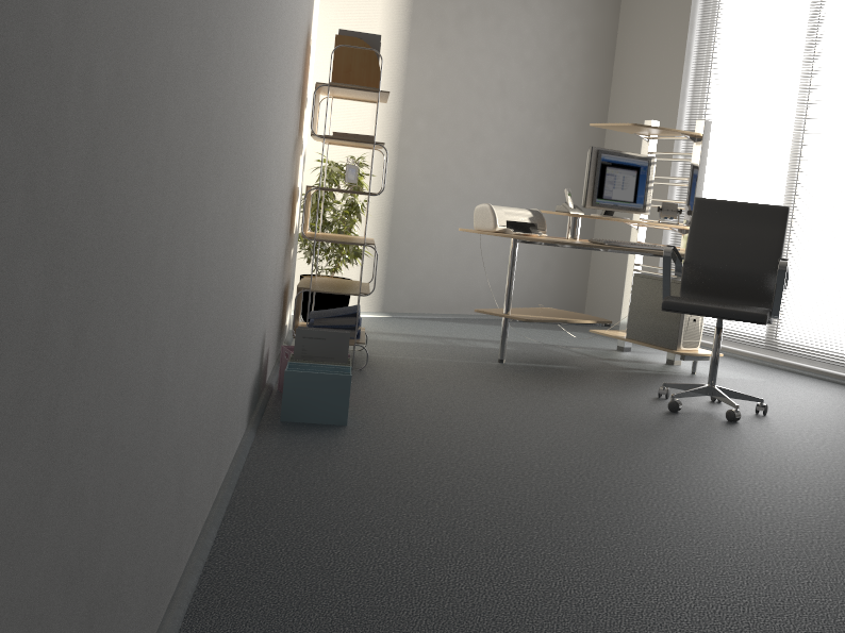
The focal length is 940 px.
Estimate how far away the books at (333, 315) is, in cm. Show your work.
Edges: (308, 322), (359, 315)
Actual size ≈ 27.1 cm
Apparent size = √((359 - 308)² + (322 - 315)²) = 51 px
Depth = focal length × actual size / apparent size = 940 × 27.1 / 51 = 499.5 cm
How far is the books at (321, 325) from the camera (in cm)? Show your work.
Edges: (307, 327), (359, 328)
Actual size ≈ 27.1 cm
Apparent size = √((359 - 307)² + (328 - 327)²) = 52 px
Depth = focal length × actual size / apparent size = 940 × 27.1 / 52 = 489.9 cm
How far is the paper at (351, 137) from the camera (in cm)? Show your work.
Edges: (332, 135), (374, 139)
Actual size ≈ 22.2 cm
Apparent size = √((374 - 332)² + (139 - 135)²) = 42 px
Depth = focal length × actual size / apparent size = 940 × 22.2 / 42 = 496.9 cm
